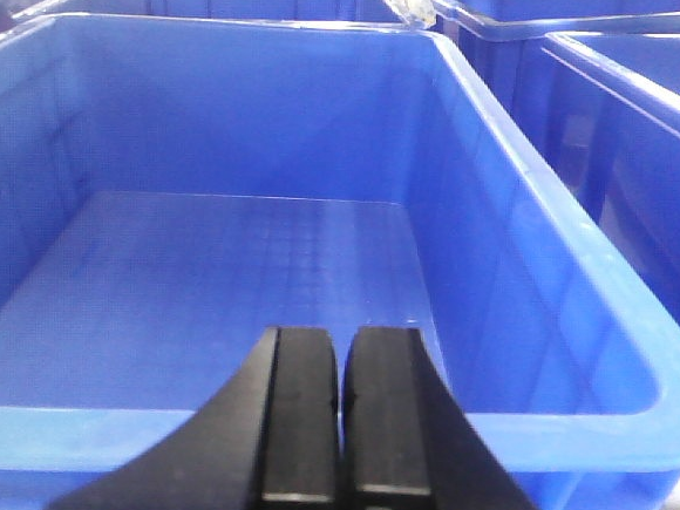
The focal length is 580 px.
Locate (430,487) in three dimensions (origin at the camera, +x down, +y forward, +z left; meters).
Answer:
(0.029, 0.073, -0.011)

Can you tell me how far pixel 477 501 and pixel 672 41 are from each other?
60.2 centimetres

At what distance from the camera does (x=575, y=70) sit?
17.86 inches

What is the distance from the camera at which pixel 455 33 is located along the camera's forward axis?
24.18 inches

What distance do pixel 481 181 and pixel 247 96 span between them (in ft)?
0.833

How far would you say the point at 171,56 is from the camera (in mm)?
464

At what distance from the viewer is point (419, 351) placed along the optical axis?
0.347 feet

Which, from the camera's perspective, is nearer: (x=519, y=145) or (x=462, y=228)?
(x=519, y=145)

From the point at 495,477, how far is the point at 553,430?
61 mm

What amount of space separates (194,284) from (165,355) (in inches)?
3.00

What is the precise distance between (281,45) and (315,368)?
1.354 feet

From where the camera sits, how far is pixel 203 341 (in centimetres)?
37.1

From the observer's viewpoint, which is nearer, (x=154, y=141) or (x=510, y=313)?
(x=510, y=313)

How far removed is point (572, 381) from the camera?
0.195 meters

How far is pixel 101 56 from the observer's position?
0.460 m

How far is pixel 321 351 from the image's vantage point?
10.7 centimetres

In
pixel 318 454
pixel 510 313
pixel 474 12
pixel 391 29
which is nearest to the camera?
pixel 318 454

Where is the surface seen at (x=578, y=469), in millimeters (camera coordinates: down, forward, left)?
(45, 124, -50)

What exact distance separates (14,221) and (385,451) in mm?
390

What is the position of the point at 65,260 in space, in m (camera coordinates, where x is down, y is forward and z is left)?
(0.004, 0.434, 0.208)

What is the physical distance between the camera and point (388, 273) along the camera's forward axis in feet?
1.466

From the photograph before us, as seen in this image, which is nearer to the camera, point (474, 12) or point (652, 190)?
point (652, 190)

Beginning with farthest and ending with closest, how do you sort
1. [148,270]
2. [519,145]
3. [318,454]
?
[148,270]
[519,145]
[318,454]
